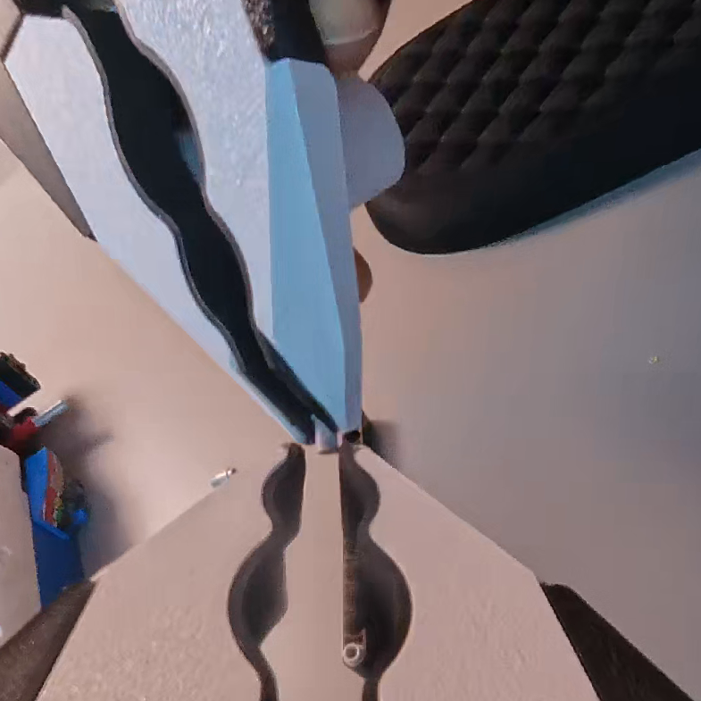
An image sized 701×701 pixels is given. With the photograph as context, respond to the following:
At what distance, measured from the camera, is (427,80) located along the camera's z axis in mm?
314

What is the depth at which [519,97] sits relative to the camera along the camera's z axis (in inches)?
11.06

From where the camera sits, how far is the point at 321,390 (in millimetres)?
143

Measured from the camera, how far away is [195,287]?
14.9 cm

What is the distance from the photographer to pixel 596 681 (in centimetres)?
7.6

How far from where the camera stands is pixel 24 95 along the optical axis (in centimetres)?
16.5

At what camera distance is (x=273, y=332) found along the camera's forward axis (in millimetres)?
139

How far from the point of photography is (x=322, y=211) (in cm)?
13.7
